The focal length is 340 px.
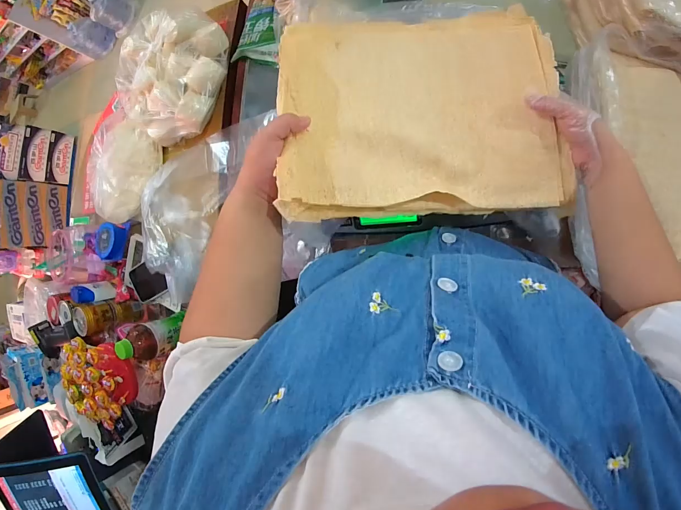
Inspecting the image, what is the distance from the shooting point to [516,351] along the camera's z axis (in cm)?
20.8

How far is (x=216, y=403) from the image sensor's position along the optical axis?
22.1 centimetres

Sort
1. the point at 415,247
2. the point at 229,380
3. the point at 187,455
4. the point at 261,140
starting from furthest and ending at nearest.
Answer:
the point at 415,247, the point at 261,140, the point at 229,380, the point at 187,455

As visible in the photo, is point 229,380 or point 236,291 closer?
point 229,380

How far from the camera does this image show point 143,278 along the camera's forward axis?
0.720 metres

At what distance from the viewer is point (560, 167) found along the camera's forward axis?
33.4 centimetres

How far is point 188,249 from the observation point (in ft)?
1.916

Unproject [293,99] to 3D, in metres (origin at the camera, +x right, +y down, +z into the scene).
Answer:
(-0.058, -0.183, 0.370)

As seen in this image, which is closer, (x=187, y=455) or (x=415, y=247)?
(x=187, y=455)

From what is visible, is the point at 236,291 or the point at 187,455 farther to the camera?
the point at 236,291

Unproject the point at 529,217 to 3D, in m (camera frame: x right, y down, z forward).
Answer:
(0.280, -0.055, 0.448)

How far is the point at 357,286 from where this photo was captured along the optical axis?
0.272 metres

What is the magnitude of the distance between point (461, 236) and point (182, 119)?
0.514 m

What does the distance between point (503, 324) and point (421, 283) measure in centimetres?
8.2

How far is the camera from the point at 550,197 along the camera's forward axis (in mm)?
345

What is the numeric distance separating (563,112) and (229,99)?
0.587 metres

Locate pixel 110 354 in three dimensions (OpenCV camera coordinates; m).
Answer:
(-0.411, 0.177, 0.485)

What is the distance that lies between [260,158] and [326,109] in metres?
0.103

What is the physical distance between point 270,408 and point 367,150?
29.7 centimetres

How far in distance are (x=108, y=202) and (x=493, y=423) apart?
0.756 meters

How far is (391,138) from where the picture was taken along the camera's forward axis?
0.388 meters

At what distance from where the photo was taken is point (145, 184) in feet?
2.060

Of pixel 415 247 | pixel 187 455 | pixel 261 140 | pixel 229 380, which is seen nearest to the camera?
pixel 187 455
